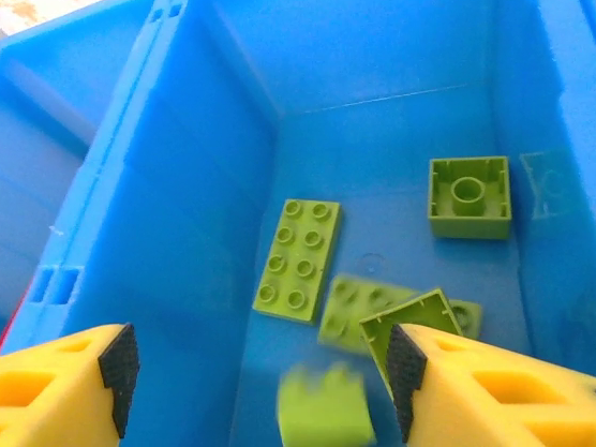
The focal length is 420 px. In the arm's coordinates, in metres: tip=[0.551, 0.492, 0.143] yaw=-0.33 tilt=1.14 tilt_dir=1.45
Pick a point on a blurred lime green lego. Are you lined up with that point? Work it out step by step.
Blurred lime green lego: pixel (326, 413)
Where the gripper would land if lowered straight down: (353, 400)
Error right in the picture ≈ -0.009 m
Error up in the picture ≈ -0.003 m
Picture right, in the arm's axes = (cos(yaw), sin(yaw)) = (cos(-0.33), sin(-0.33)) = (0.946, -0.324)
Picture up, in the arm's axes = (-sin(yaw), cos(yaw)) = (0.324, 0.946)
Move = error right × picture right + error up × picture up = -0.009 × (0.946, -0.324) + (-0.003) × (0.324, 0.946) = (-0.009, 0.000) m
Goal = tip + move = (0.551, 0.492) + (-0.009, 0.000) = (0.542, 0.492) m
Length of the move = √((-0.009)² + 0.000²) = 0.009 m
Lined up (within 0.02 m)? 0.009 < 0.02, so yes
